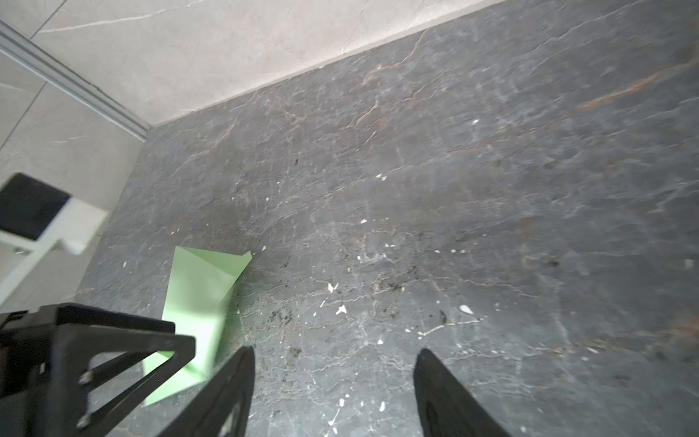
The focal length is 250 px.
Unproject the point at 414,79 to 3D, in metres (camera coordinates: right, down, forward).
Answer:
(0.101, -0.165, 0.310)

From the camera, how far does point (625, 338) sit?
0.158 metres

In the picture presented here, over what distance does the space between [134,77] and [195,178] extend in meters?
0.297

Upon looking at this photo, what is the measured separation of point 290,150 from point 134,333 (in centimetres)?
27.1

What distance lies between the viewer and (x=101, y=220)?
0.160 meters

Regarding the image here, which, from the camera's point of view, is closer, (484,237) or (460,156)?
(484,237)

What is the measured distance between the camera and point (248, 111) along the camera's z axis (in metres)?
0.455

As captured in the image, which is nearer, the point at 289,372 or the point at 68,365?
the point at 68,365

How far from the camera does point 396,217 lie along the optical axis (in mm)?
255

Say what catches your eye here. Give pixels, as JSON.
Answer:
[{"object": "plane", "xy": [200, 288]}]

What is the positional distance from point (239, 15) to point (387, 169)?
34.8 cm

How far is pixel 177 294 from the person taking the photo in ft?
0.929

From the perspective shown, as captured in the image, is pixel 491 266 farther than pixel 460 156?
No

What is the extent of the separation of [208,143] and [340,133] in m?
0.293

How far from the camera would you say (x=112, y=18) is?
1.416 ft

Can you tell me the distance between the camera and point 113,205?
2.050 feet

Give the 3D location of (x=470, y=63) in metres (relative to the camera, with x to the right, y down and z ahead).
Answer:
(0.157, -0.169, 0.282)

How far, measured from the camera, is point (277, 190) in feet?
1.138
